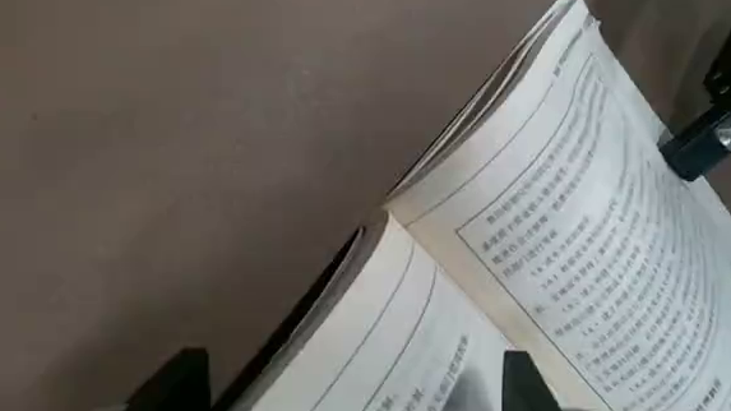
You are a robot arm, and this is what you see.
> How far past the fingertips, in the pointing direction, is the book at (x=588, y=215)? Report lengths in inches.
1.6 in.
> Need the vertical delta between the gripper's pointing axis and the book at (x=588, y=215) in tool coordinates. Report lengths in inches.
Up 1.5 in.
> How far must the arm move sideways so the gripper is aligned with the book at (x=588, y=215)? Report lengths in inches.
Right 3.4 in.
